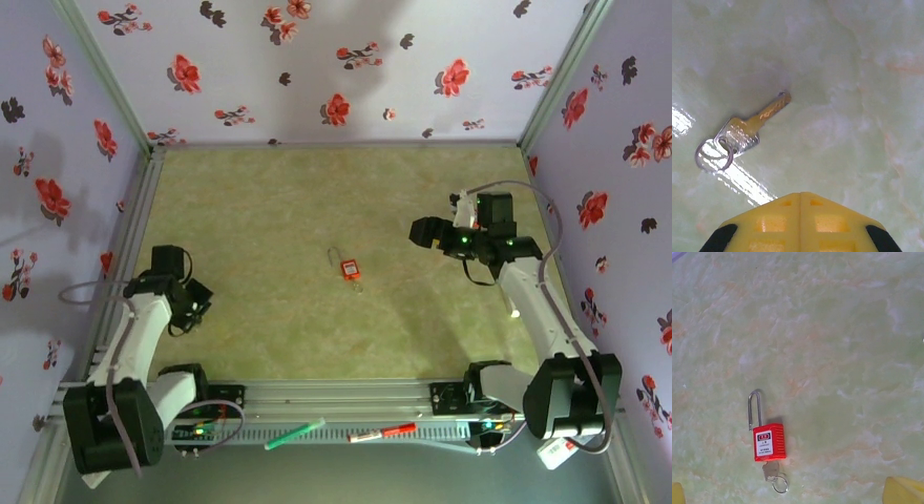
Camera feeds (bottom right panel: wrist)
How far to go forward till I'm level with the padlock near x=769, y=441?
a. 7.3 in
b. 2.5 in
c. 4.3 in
a.
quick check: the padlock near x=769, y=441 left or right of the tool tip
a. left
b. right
a.
